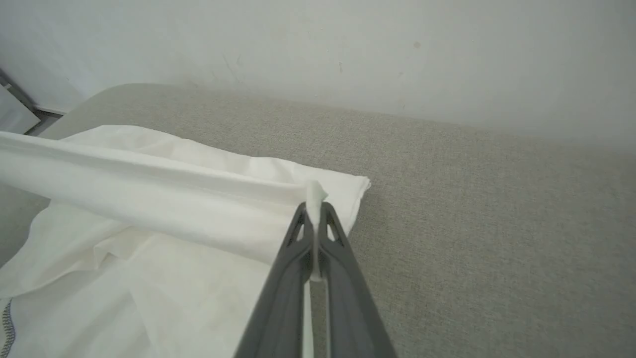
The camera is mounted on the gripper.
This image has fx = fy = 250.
Q: Along the viewing direction, how far away is pixel (564, 129) (cm)? A rough figure will do. Digits only.
A: 38
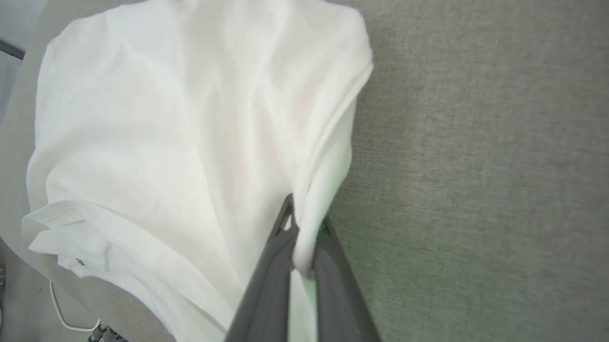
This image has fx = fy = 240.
Q: Along the viewing direction, how far away is pixel (138, 103) (cm)? A rough figure will do. Digits only.
A: 17
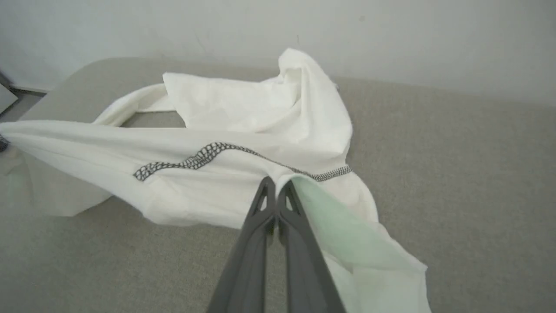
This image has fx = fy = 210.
Q: Along the viewing direction, how far away is pixel (482, 270) (cm)? A rough figure will do. Digits only.
A: 16
